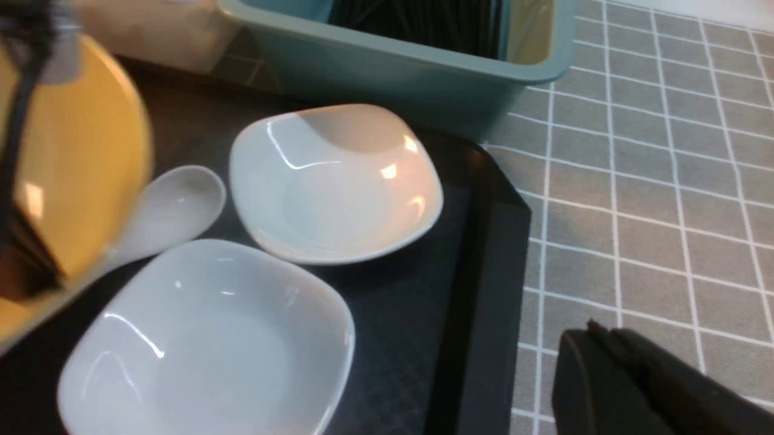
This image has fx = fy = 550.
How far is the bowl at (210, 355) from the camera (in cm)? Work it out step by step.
Real size ≈ 13.0 cm
Edges: (83, 337), (354, 337)
Size in the image = 354 - 83 = 271 px
Distance from the camera = focal length × real size / size in the image = 550 × 13.0 / 271 = 26.4 cm
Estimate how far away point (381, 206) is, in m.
0.354
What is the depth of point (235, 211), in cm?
35.0
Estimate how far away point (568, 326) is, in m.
0.328
